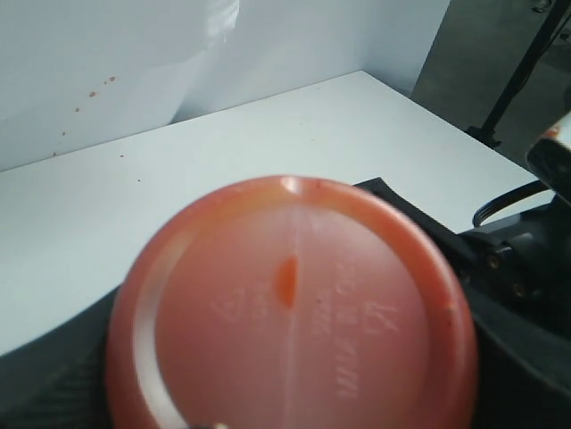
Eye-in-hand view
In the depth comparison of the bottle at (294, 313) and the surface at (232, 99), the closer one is the bottle at (294, 313).
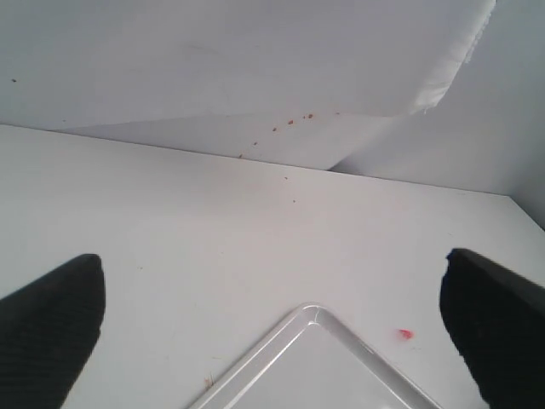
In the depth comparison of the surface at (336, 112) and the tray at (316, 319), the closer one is the tray at (316, 319).
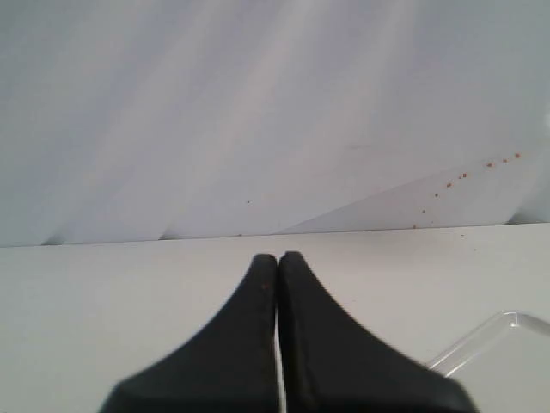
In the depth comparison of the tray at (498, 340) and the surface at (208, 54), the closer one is the tray at (498, 340).
